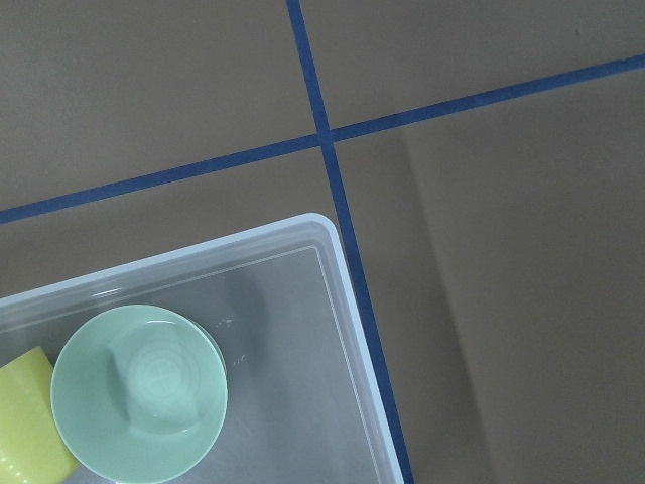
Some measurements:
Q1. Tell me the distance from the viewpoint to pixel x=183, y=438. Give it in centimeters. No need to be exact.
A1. 33 centimeters

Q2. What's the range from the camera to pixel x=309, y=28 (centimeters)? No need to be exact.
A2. 36 centimeters

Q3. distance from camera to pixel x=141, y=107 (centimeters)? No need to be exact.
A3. 36 centimeters

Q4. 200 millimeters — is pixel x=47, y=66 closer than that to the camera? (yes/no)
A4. no

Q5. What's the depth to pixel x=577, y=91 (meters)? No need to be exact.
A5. 0.35 meters

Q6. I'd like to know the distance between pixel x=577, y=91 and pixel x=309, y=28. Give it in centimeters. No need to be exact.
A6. 21 centimeters

